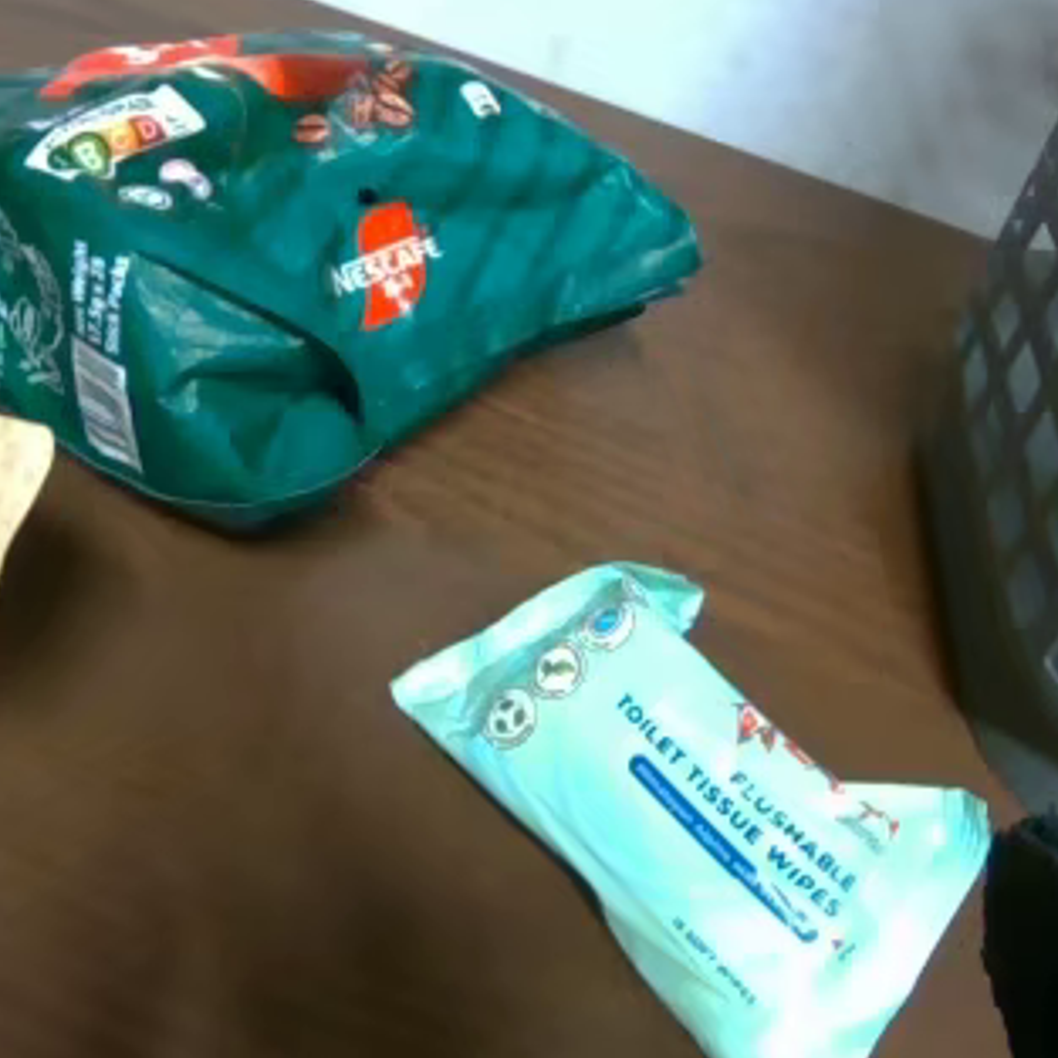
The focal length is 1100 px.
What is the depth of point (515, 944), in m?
0.24
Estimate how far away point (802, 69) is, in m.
0.56
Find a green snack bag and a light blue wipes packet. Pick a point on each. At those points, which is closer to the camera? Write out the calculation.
Green snack bag: pixel (224, 241), depth ≈ 27.6 cm
Light blue wipes packet: pixel (779, 873), depth ≈ 22.0 cm
Depths: 22.0 < 27.6
Closer to the camera: light blue wipes packet
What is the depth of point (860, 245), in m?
0.55
